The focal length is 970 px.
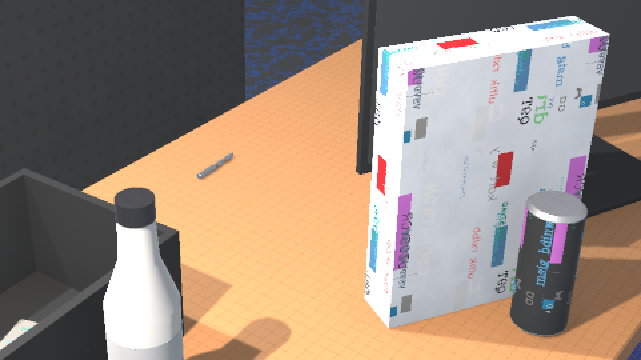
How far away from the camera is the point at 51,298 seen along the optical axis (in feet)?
3.163

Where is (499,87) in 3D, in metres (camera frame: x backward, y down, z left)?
(-0.862, -0.081, -0.155)

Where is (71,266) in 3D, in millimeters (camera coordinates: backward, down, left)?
(-964, 87, 251)

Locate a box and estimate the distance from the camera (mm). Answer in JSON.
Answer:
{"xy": [473, 158], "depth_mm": 889}

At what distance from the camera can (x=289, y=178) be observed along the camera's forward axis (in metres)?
1.190

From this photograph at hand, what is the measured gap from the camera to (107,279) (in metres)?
0.800

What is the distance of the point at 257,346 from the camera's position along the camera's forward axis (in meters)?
0.920

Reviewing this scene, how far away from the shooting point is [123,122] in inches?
64.70

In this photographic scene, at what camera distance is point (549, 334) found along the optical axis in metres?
0.944

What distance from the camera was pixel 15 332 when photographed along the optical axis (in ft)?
3.001

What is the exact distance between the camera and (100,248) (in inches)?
36.42
